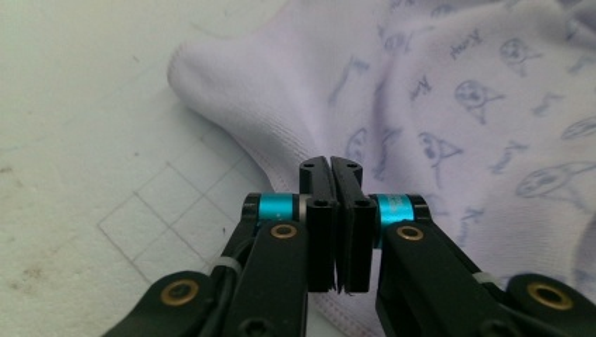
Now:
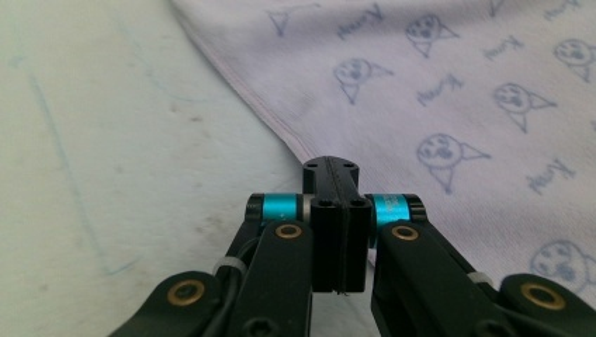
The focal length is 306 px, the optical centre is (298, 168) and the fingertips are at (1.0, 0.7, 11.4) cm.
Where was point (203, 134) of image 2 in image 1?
[15, 184]
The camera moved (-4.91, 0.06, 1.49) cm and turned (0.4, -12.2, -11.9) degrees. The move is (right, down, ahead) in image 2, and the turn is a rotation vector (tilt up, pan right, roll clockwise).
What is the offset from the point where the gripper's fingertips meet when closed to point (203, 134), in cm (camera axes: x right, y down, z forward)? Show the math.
Same point in image 1: (15, 184)
Lens distortion: small
With the camera's turn undone = (15, 184) rotated by (-0.4, 12.2, 11.9) degrees = (119, 140)
Disparity in x = 119 - 203 = -84 px
Pixels from centre = 119 - 298 = -179 px
Depth = (focal length * move right - pixels from centre * move ahead) / disparity = (306 * (-4.91) - (-179) * 1.49) / (-84) = (-1502.46 - (-266.71)) / (-84) = -1235.75 / (-84) = 14.7 cm
Right of the camera = (x - centre x) * depth / focal length = (203 - 298) * 14.7 / 306 = -4.6 cm
Down from the camera = (y - centre y) * depth / focal length = (134 - 168) * 14.7 / 306 = -1.6 cm
From the fingertips = (right, down, depth) - fingertips = (-4.6, -1.6, 14.7) - (1.0, 0.7, 11.4) = (-5.6, -2.3, 3.3) cm
Between the fingers? no
